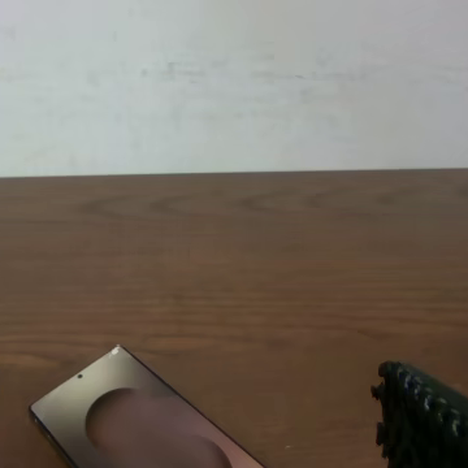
| required vertical fingertip shift to the phone @ (117, 421), wrist frame (inches; positive means up) | -5.9 |
| end effector advance needed to reach the phone @ (117, 421) (inches) | 4.5 |
| the phone @ (117, 421) lateral side vs the fingertips | left |
